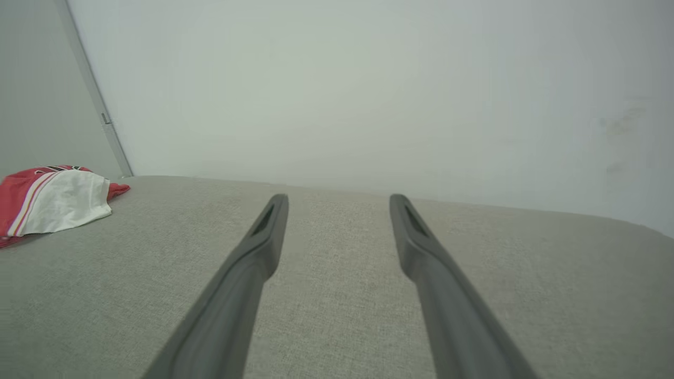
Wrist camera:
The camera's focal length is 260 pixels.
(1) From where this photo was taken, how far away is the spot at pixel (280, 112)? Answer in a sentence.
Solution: I'd say 65.0 cm.
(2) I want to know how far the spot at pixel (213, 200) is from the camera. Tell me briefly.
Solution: About 45.5 cm.
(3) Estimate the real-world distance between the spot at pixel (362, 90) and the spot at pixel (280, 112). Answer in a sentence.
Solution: I'd say 21.6 cm.
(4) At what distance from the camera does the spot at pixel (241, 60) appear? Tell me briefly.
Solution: Looks like 62.5 cm.
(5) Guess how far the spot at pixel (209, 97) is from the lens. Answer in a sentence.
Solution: I'd say 69.1 cm.
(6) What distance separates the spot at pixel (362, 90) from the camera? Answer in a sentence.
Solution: I'd estimate 57.5 cm.
